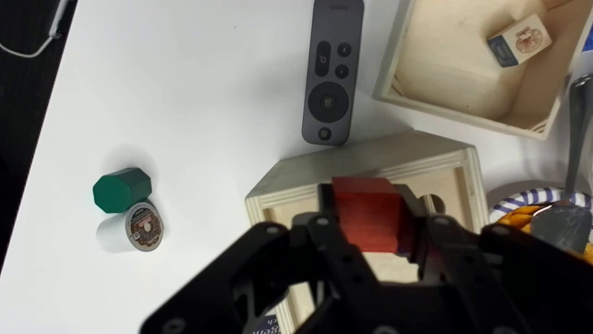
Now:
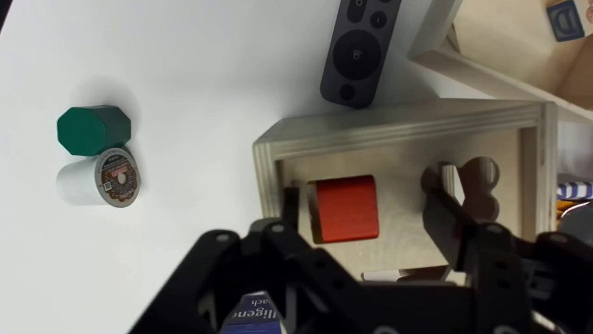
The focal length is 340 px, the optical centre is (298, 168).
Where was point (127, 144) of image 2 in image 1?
[149, 197]
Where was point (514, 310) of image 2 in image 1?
on the gripper
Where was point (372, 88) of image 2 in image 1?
[346, 127]
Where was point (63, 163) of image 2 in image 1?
[100, 220]
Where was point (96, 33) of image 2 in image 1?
[117, 111]
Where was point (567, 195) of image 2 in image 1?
[529, 202]
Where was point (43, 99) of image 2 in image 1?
[80, 169]
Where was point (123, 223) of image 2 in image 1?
[153, 263]
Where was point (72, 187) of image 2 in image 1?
[108, 239]
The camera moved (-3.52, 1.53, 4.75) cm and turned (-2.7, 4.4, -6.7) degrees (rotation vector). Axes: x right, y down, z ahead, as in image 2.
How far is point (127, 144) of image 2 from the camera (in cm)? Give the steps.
Same point in image 1: (149, 197)
Lens distortion: small
Corrected for the turn = (149, 197) rotated by (2.7, -4.4, 6.7) degrees = (116, 162)
Disparity in y = 162 - 144 = 18 px
Pixels from centre = 162 - 168 = -6 px
Depth = (focal length * move down - pixels from centre * move ahead) / disparity = (340 * 1.53 - (-6) * 4.75) / 18 = (520.2 - (-28.5)) / 18 = 548.7 / 18 = 30.5 cm
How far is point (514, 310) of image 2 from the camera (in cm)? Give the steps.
Same point in image 1: it moves with the camera, so can't triangulate
Depth ≈ 7.6 cm
